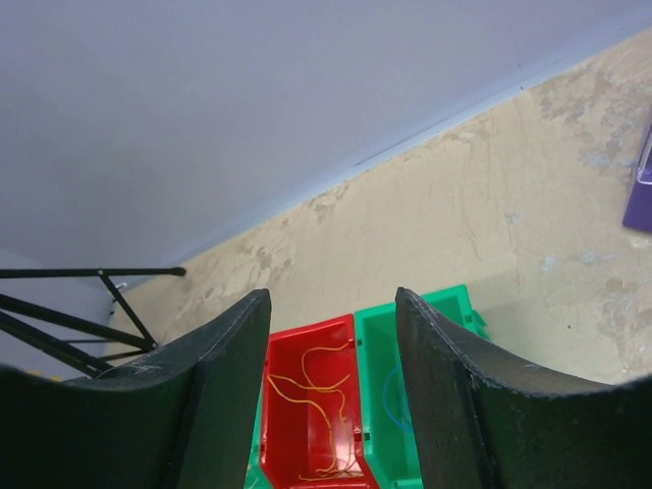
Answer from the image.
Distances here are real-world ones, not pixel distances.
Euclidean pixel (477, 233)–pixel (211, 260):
47.1 centimeters
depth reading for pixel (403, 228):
54.2 centimeters
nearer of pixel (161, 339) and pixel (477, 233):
pixel (477, 233)
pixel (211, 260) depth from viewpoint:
73.3 centimeters
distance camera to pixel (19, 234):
73.2 centimeters
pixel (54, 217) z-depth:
70.5 centimeters
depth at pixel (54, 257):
79.4 centimeters
